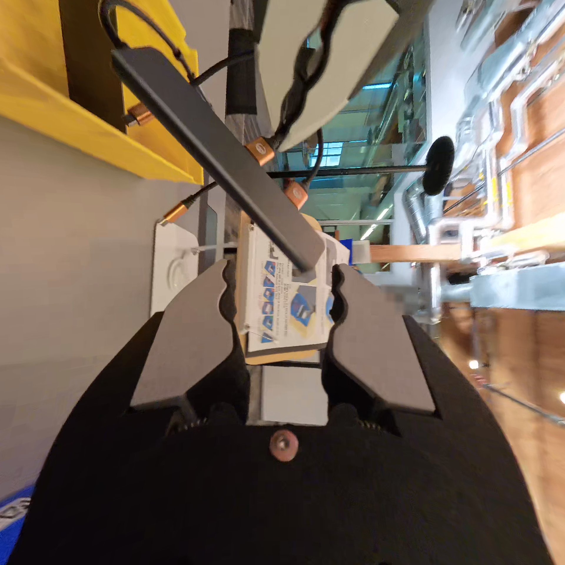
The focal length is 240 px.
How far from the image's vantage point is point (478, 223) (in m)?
2.501

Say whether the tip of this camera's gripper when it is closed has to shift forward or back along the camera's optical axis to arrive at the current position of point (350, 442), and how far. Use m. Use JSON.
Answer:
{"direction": "back", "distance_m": 0.094}

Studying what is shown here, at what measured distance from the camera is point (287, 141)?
0.546ft

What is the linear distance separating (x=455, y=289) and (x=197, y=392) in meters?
3.395

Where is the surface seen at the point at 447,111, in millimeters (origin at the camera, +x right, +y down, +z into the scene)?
(2026, -2105, 2916)

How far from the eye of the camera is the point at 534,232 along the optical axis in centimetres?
204.7

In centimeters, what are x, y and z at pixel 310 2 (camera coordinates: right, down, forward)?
(1.4, -13.8, 11.7)

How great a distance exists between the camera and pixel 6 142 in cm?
22.9

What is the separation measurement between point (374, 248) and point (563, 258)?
159.6cm

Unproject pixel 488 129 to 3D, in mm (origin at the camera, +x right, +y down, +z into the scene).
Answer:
(2265, -1680, 2605)

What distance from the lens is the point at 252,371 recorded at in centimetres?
416.7

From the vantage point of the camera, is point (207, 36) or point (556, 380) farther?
point (556, 380)

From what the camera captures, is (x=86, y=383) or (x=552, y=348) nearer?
(x=86, y=383)

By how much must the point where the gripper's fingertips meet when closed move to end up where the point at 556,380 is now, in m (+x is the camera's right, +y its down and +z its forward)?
(2.750, 0.992, 2.235)

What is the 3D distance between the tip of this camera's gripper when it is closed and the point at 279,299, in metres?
0.371

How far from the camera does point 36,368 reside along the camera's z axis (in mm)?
257

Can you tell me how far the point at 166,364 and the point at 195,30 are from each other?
88.1cm

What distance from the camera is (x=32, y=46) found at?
0.812 feet

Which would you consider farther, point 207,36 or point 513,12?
point 513,12

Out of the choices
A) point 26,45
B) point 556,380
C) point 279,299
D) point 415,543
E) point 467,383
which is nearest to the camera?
point 415,543

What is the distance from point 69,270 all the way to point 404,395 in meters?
0.373

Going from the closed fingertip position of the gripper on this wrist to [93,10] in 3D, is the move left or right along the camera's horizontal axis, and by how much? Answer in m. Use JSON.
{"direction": "left", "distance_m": 0.213}

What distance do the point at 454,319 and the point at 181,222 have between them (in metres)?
4.510

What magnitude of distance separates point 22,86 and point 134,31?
0.923 ft

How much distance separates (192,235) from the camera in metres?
0.580

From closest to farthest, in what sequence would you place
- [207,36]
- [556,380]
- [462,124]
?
[207,36]
[556,380]
[462,124]

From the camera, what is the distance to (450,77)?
2.953 metres
